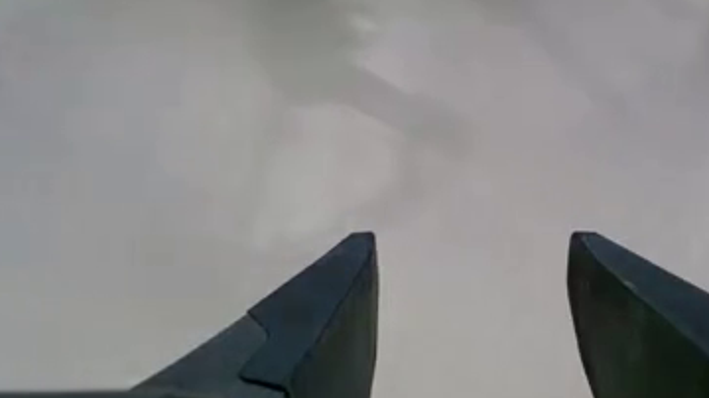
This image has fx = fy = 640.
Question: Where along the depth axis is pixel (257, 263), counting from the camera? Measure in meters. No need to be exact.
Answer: About 0.30 meters

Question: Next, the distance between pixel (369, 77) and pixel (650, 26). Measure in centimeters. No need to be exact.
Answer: About 18 centimeters

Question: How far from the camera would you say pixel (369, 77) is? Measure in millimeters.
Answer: About 369 millimeters

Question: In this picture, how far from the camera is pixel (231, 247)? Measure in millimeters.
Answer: About 302 millimeters

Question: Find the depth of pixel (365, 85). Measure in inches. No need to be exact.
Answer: About 14 inches

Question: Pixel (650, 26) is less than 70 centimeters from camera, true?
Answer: Yes

